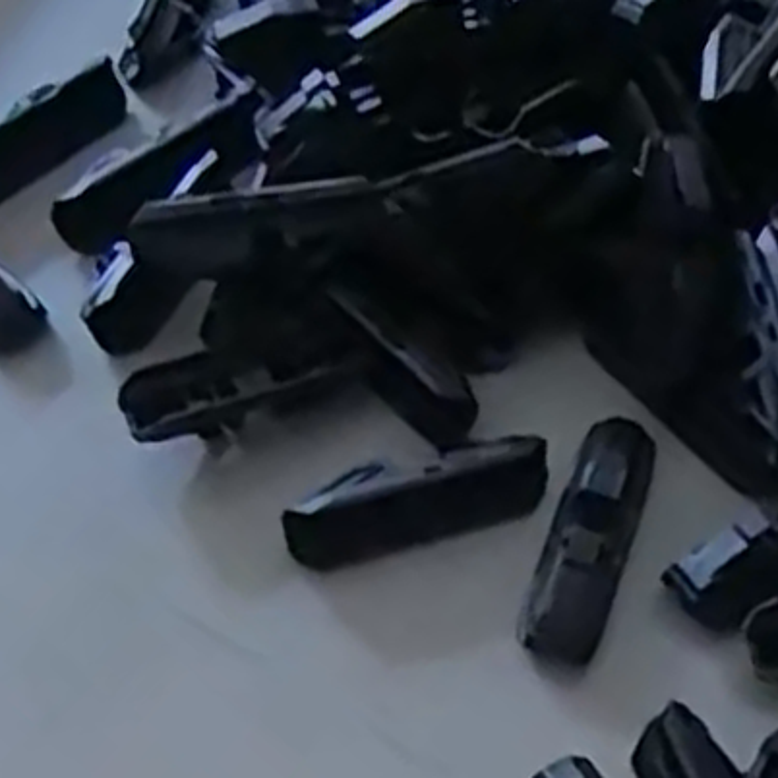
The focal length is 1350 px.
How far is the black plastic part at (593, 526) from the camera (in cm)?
36.0
